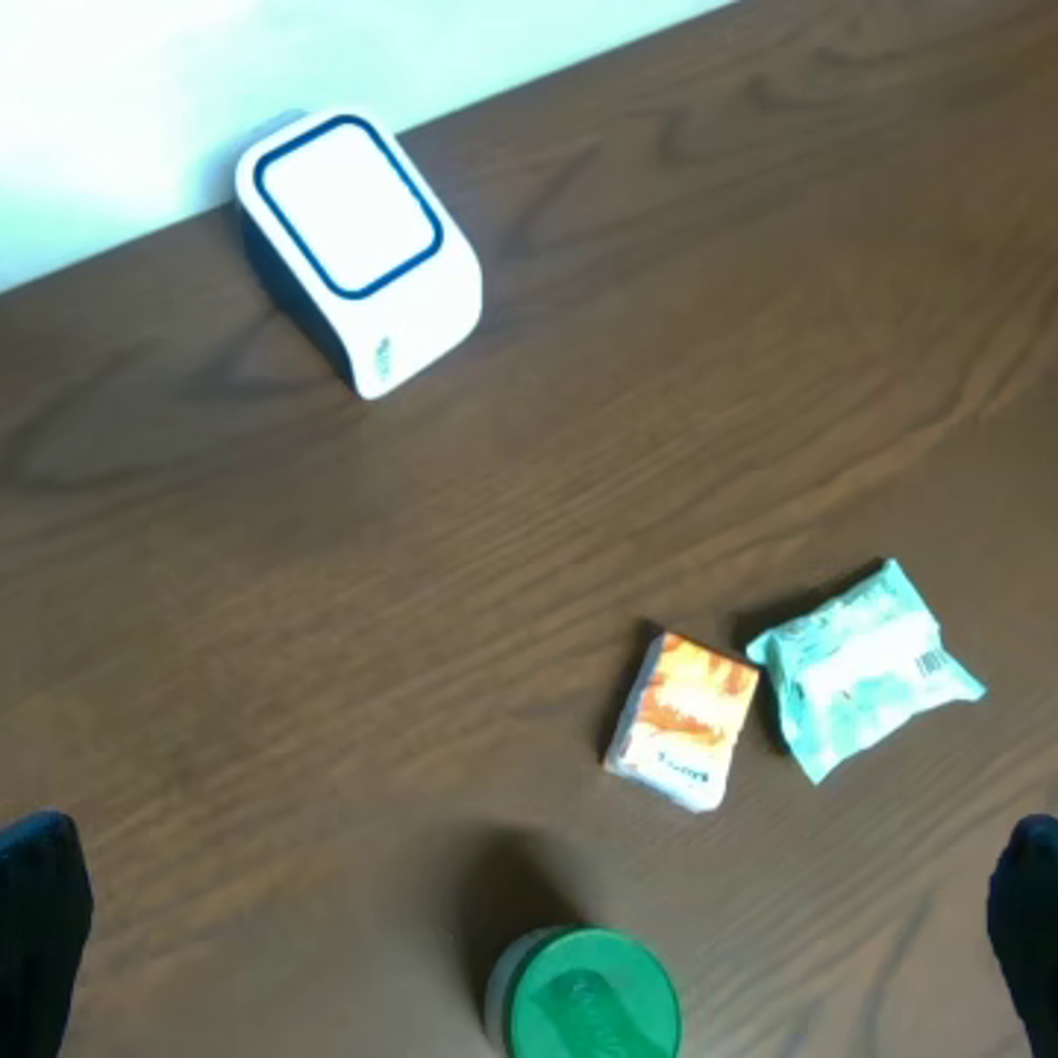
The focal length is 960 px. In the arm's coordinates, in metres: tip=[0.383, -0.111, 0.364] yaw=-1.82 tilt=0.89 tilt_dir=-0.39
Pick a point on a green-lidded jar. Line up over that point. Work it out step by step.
Green-lidded jar: pixel (580, 994)
Spot straight below the gripper: (394, 934)
Offset right in the picture ≈ 0.068 m
Offset up in the picture ≈ -0.022 m
Picture right, in the arm's axes = (cos(yaw), sin(yaw)) = (cos(-1.82), sin(-1.82)) = (-0.247, -0.969)
Picture up, in the arm's axes = (-sin(yaw), cos(yaw)) = (0.969, -0.247)
Move = offset right × picture right + offset up × picture up = 0.068 × (-0.247, -0.969) + (-0.022) × (0.969, -0.247) = (-0.038, -0.060) m
Target = tip + move = (0.383, -0.111) + (-0.038, -0.060) = (0.345, -0.171) m
Distance to move = √((-0.038)² + (-0.060)²) = 0.071 m
Already lined up (within 0.02 m)? 0.071 ≥ 0.02, so no
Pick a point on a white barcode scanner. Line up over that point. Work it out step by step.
White barcode scanner: pixel (360, 251)
Spot straight below the gripper: (394, 934)
Offset right in the picture ≈ -0.040 m
Offset up in the picture ≈ 0.315 m
Picture right, in the arm's axes = (cos(yaw), sin(yaw)) = (cos(-1.82), sin(-1.82)) = (-0.247, -0.969)
Picture up, in the arm's axes = (-sin(yaw), cos(yaw)) = (0.969, -0.247)
Move = offset right × picture right + offset up × picture up = -0.040 × (-0.247, -0.969) + 0.315 × (0.969, -0.247) = (0.315, -0.039) m
Target = tip + move = (0.383, -0.111) + (0.315, -0.039) = (0.698, -0.150) m
Distance to move = √(0.315² + (-0.039)²) = 0.317 m
Already lined up (within 0.02 m)? 0.317 ≥ 0.02, so no
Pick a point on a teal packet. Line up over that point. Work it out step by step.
Teal packet: pixel (862, 671)
Spot straight below the gripper: (394, 934)
Offset right in the picture ≈ 0.230 m
Offset up in the picture ≈ 0.126 m
Picture right, in the arm's axes = (cos(yaw), sin(yaw)) = (cos(-1.82), sin(-1.82)) = (-0.247, -0.969)
Picture up, in the arm's axes = (-sin(yaw), cos(yaw)) = (0.969, -0.247)
Move = offset right × picture right + offset up × picture up = 0.230 × (-0.247, -0.969) + 0.126 × (0.969, -0.247) = (0.065, -0.254) m
Target = tip + move = (0.383, -0.111) + (0.065, -0.254) = (0.448, -0.365) m
Distance to move = √(0.065² + (-0.254)²) = 0.262 m
Already lined up (within 0.02 m)? 0.262 ≥ 0.02, so no
